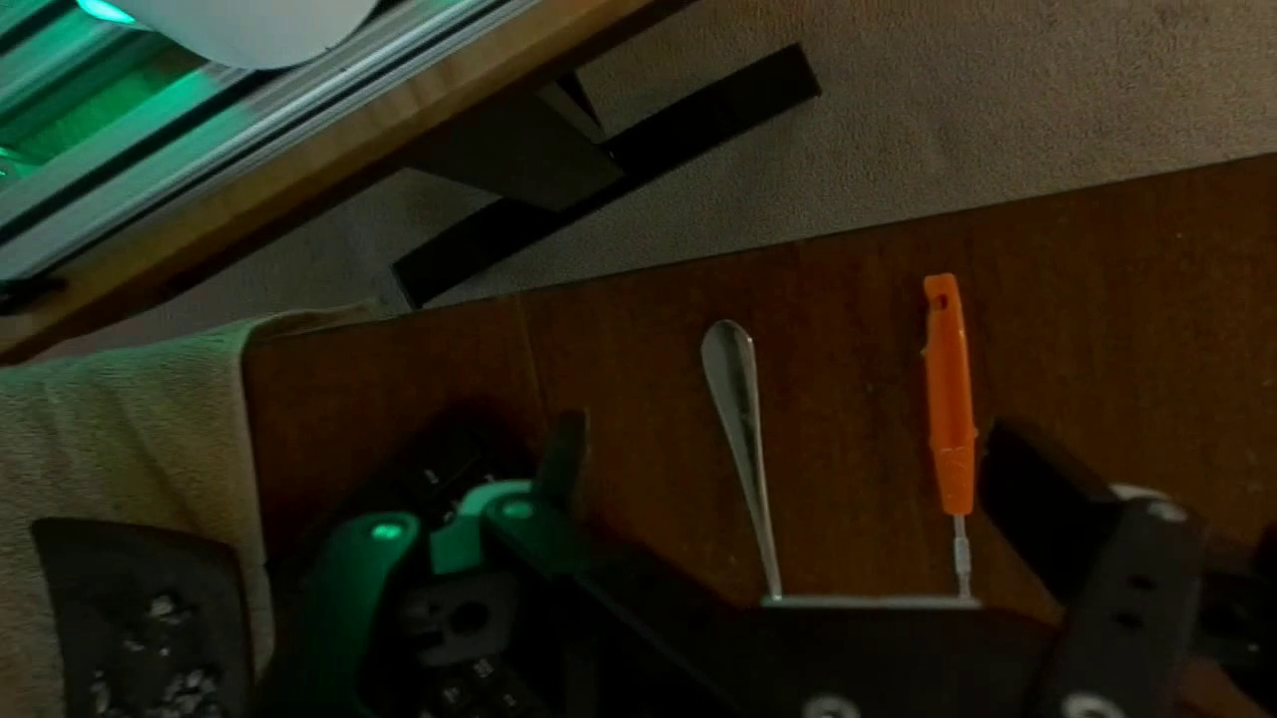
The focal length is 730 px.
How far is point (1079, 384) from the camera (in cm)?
31.8
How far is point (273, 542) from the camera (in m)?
0.37
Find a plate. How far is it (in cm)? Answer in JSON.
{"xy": [141, 545], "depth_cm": 34.0}
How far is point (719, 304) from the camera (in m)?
0.33
